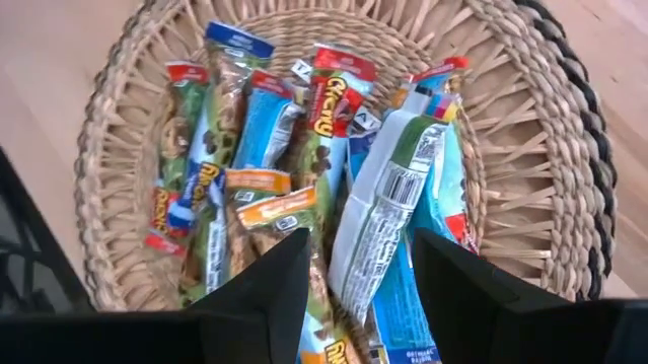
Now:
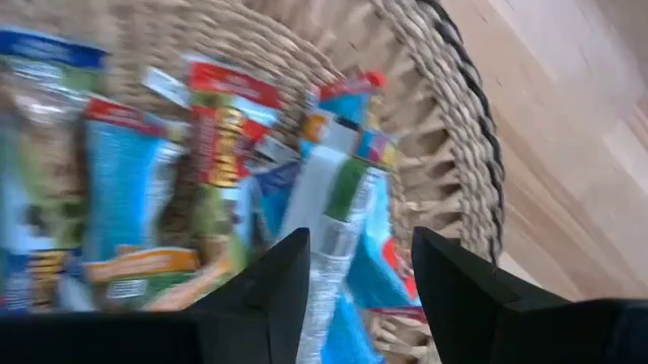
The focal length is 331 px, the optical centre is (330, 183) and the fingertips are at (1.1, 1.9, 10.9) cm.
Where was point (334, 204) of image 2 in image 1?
[399, 152]
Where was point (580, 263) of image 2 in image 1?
out of view
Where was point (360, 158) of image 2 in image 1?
[427, 116]
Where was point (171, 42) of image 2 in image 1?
[312, 41]
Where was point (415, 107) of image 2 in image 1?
[508, 99]
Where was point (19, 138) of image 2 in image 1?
[215, 92]
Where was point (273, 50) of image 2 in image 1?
[382, 47]
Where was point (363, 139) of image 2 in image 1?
[432, 101]
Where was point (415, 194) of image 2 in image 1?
[498, 183]
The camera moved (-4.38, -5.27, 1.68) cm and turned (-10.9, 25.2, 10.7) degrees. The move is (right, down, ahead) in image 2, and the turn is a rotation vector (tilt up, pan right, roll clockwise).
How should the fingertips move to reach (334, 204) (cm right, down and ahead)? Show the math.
In image 1: (399, 152)
Lens distortion: small
Corrected for the turn = (399, 152) rotated by (10.9, -25.2, -10.7) degrees = (237, 86)
Parallax in y = 86 - 204 = -118 px
Pixels from centre = 86 - 183 = -97 px
Depth = (focal length × move down - pixels from centre × move ahead) / parallax = (331 × (-5.27) - (-97) × 1.68) / (-118) = (-1744.37 - (-162.96)) / (-118) = -1581.41 / (-118) = 13.4 cm
Right of the camera = (x - centre x) × depth / focal length = (334 - 330) × 13.4 / 331 = 0.2 cm
Down from the camera = (y - centre y) × depth / focal length = (204 - 183) × 13.4 / 331 = 0.9 cm
Offset = (right, down, depth) - fingertips = (0.2, 0.9, 13.4) - (1.1, 1.9, 10.9) = (-0.9, -1.0, 2.5) cm
Is that point where the fingertips would close? no
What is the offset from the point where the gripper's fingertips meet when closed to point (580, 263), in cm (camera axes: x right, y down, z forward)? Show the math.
In image 1: out of view, so can't triangulate
Estimated depth ≈ 21.7 cm
Right of the camera ≈ 16.6 cm
Down from the camera ≈ 5.3 cm
Offset = (right, down, depth) - fingertips = (16.6, 5.3, 21.7) - (1.1, 1.9, 10.9) = (15.5, 3.4, 10.8) cm
Is that point where the fingertips would close? no
